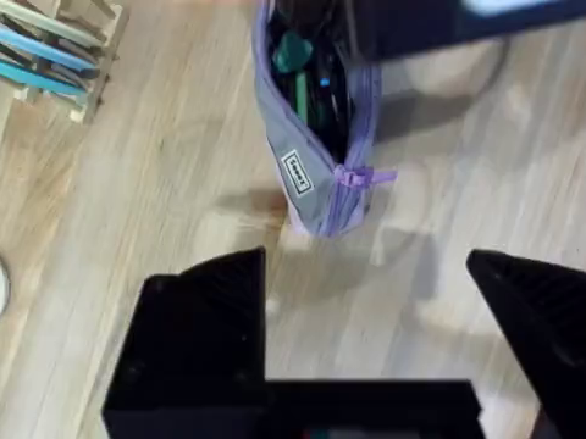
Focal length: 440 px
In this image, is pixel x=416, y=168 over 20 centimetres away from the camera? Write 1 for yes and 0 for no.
1
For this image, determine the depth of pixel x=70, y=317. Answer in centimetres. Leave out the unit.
45.8
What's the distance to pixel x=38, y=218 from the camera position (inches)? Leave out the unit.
18.2
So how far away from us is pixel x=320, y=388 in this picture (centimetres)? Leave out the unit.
10.6
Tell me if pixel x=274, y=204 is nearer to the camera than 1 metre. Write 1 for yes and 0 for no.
1
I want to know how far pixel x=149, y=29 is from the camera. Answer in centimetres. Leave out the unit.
46.2
